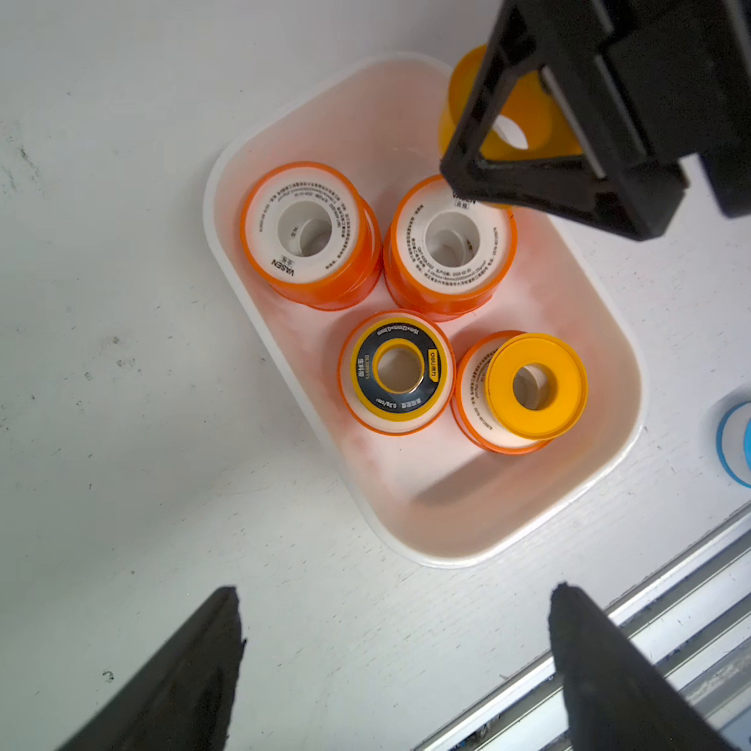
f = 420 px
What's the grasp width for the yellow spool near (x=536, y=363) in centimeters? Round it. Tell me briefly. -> roughly 6 cm
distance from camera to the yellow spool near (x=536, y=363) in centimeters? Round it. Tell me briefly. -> Looks like 24 cm.
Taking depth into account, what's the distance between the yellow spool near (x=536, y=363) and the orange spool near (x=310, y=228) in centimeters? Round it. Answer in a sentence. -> I'd say 15 cm.
